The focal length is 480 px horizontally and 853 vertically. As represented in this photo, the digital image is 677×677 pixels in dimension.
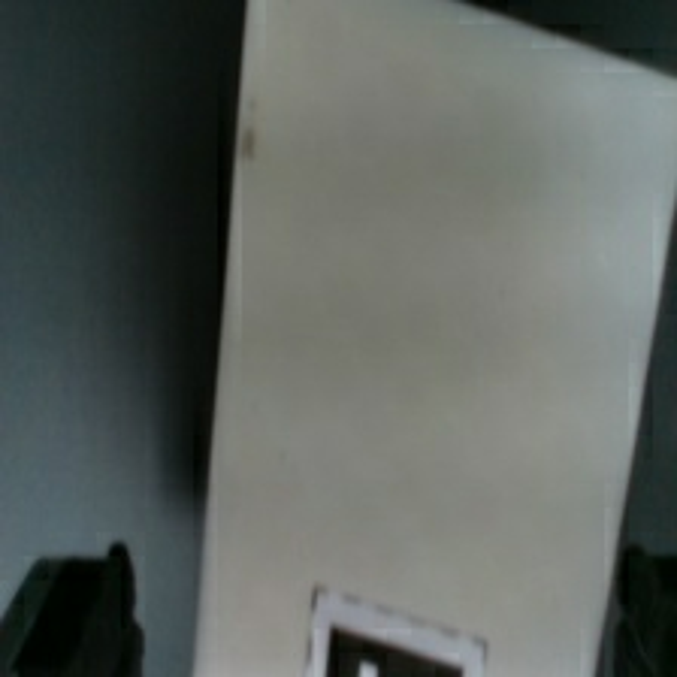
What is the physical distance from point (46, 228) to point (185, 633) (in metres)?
0.055

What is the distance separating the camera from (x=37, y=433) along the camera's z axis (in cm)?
10.0

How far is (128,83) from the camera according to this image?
92 millimetres

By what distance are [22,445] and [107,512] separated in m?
0.019

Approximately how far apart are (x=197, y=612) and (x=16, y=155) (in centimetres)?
6.3

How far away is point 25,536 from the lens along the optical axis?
0.102m

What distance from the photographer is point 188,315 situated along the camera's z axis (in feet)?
0.317

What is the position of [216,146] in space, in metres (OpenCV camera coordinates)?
(-0.025, -0.020, 0.093)

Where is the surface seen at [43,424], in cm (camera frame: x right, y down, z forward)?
(-6.2, 1.1, 10.0)

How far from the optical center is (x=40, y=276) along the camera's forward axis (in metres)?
0.096

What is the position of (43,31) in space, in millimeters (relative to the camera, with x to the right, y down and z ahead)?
(-57, -33, 92)

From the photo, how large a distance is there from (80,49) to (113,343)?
32 mm

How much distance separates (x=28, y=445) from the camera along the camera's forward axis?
10.0 centimetres

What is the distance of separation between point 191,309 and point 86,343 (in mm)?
22

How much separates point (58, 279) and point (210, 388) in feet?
0.106

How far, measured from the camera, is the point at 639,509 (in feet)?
0.330

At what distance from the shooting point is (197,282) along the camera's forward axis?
9.6 cm

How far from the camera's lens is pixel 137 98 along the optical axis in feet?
0.304
